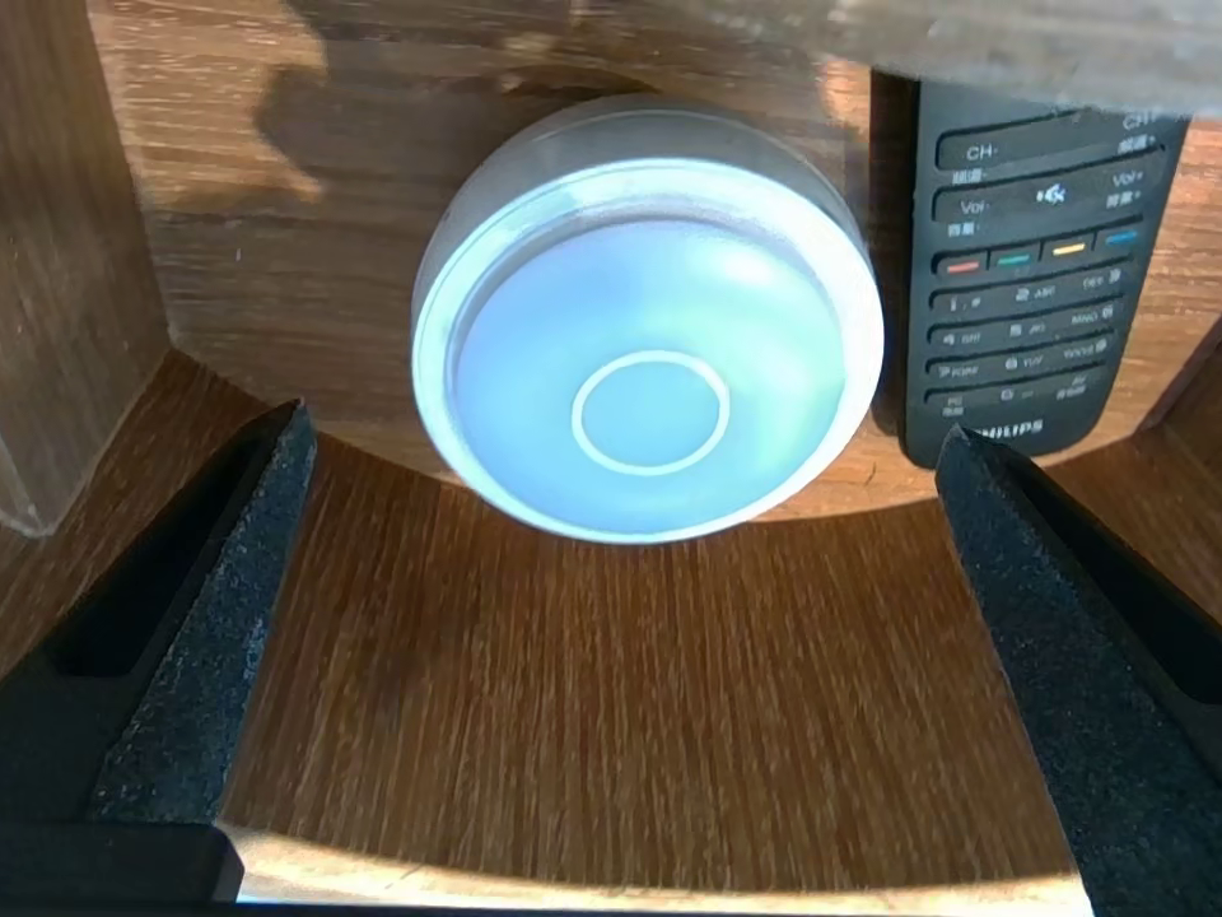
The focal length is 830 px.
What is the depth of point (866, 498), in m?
0.233
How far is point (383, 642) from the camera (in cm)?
18.8
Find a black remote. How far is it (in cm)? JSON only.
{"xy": [1040, 182], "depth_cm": 15.5}
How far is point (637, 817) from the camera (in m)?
0.173
